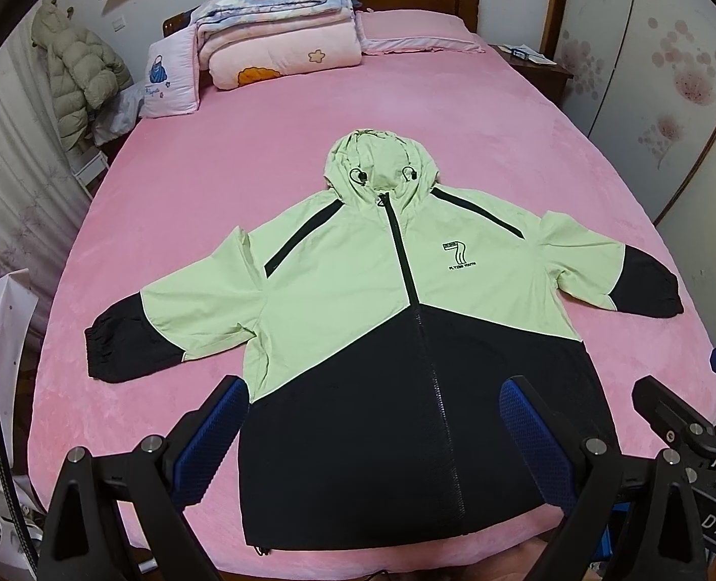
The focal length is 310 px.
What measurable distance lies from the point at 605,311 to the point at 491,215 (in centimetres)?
29.3

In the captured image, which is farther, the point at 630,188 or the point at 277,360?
the point at 630,188

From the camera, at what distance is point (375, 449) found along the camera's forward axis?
0.366 meters

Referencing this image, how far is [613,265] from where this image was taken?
48.1 centimetres

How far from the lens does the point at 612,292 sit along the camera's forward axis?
449mm

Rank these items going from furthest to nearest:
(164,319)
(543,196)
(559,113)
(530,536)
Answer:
(559,113) → (543,196) → (164,319) → (530,536)

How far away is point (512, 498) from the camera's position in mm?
305

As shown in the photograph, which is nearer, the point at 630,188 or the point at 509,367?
the point at 509,367

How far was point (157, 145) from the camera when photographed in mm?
863

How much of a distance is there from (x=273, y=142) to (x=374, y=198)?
15.34 inches

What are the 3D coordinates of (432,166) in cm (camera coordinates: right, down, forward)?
(15.7, -26.6, 61.7)

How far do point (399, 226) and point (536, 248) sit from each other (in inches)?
10.32

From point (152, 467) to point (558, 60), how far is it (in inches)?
96.82

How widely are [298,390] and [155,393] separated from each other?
268mm

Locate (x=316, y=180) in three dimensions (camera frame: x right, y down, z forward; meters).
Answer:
(-0.094, -0.246, 0.665)

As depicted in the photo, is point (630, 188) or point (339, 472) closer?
point (339, 472)

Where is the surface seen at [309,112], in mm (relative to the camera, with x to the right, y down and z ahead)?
(-155, -550, 842)

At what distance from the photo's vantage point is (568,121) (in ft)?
2.598

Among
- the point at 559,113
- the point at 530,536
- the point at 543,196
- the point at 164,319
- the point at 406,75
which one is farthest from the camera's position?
the point at 406,75

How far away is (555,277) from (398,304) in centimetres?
29.1

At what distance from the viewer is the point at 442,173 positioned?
0.652 m

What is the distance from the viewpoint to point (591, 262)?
0.486 m

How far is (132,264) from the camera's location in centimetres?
58.9
